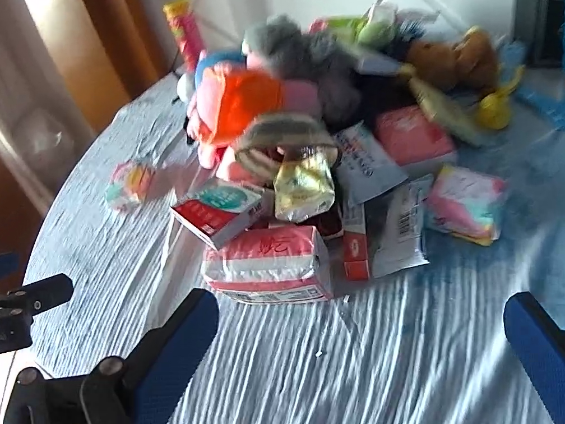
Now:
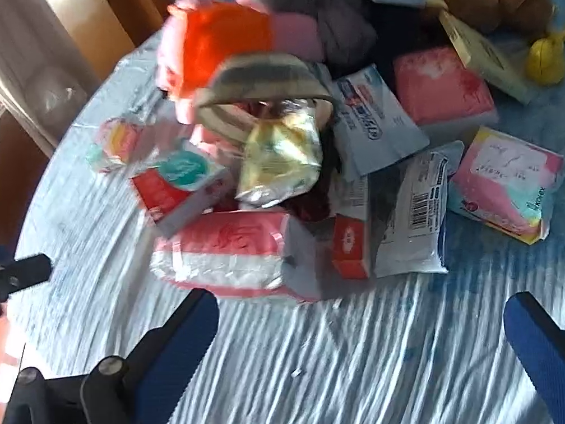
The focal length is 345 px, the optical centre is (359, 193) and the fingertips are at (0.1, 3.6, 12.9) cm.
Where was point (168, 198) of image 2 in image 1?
[216, 218]
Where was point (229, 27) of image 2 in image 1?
[254, 89]
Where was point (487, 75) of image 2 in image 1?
[448, 127]
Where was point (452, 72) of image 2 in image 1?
[421, 125]
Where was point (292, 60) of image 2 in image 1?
[307, 118]
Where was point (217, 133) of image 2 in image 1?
[249, 172]
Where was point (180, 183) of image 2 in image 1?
[225, 207]
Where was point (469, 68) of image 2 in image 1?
[434, 122]
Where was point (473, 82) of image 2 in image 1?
[437, 132]
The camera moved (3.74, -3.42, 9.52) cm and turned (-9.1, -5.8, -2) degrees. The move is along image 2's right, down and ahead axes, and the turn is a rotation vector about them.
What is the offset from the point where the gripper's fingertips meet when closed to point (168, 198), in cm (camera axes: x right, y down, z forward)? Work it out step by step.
Match in image 1: (216, 218)
Lens distortion: too large to triangulate
Depth ≈ 22.4 cm
Right of the camera ≈ -13.9 cm
Down from the camera ≈ 0.3 cm
Offset = (right, down, depth) - fingertips = (-13.9, 0.3, 22.4) - (0.1, 3.6, 12.9) = (-14.0, -3.3, 9.5) cm
Between the fingers? no
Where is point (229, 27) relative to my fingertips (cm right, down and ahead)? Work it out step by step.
Match in image 1: (254, 89)
Lens distortion: too large to triangulate
Depth ≈ 26.1 cm
Right of the camera ≈ -11.3 cm
Down from the camera ≈ -14.6 cm
Offset = (right, down, depth) - fingertips = (-11.3, -14.6, 26.1) - (0.1, 3.6, 12.9) = (-11.4, -18.2, 13.2) cm
Between the fingers? no
